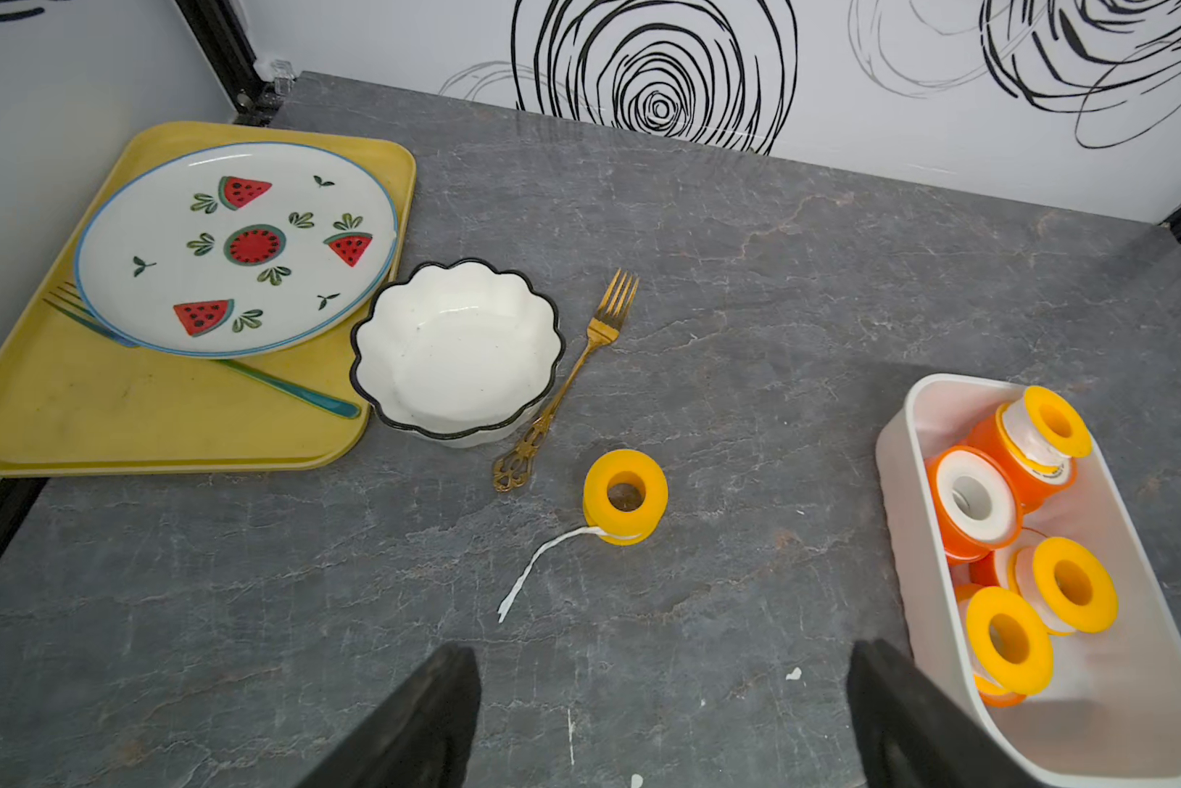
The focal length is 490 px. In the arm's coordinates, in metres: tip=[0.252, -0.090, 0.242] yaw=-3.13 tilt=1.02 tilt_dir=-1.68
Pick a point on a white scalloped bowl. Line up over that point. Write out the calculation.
White scalloped bowl: pixel (457, 352)
Spot straight below the gripper: (583, 686)
Gap right in the image ≈ -0.116 m
Gap up in the image ≈ 0.208 m
Image right, in the arm's axes = (cos(yaw), sin(yaw)) = (cos(-3.13), sin(-3.13)) = (-1.000, -0.012)
Image up, in the arm's axes = (-sin(yaw), cos(yaw)) = (0.012, -1.000)
Move = gap right · image right + gap up · image up = -0.116 · (-1.000, -0.012) + 0.208 · (0.012, -1.000) = (0.118, -0.207) m
Goal = tip + move = (0.252, -0.090) + (0.118, -0.207) = (0.370, -0.297) m
Distance to move = √(0.118² + (-0.207)²) = 0.238 m
Already lined up (within 0.02 m)? 0.238 ≥ 0.02, so no
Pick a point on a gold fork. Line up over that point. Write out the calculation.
Gold fork: pixel (573, 375)
Spot straight below the gripper: (583, 686)
Gap right in the image ≈ -0.026 m
Gap up in the image ≈ 0.202 m
Image right, in the arm's axes = (cos(yaw), sin(yaw)) = (cos(-3.13), sin(-3.13)) = (-1.000, -0.012)
Image up, in the arm's axes = (-sin(yaw), cos(yaw)) = (0.012, -1.000)
Move = gap right · image right + gap up · image up = -0.026 · (-1.000, -0.012) + 0.202 · (0.012, -1.000) = (0.028, -0.202) m
Goal = tip + move = (0.252, -0.090) + (0.028, -0.202) = (0.280, -0.292) m
Distance to move = √(0.028² + (-0.202)²) = 0.204 m
Already lined up (within 0.02 m)? 0.204 ≥ 0.02, so no
